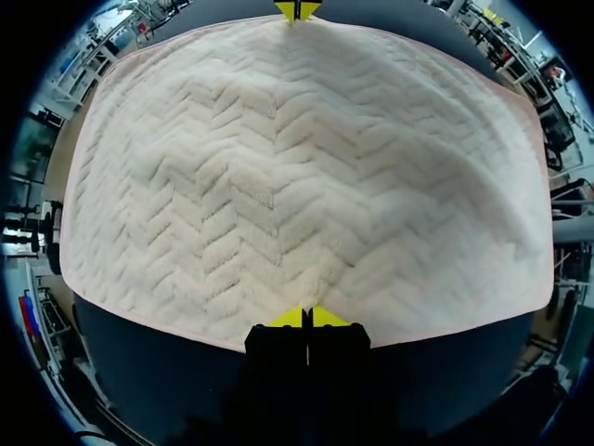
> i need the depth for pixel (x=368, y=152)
About 11.5 cm from the camera.
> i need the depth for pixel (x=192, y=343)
About 10.7 cm from the camera.
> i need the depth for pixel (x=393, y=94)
About 12.1 cm from the camera.
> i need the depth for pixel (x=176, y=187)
About 11.1 cm from the camera.
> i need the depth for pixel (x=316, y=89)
About 11.8 cm from the camera.
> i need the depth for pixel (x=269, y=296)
About 10.9 cm from the camera.
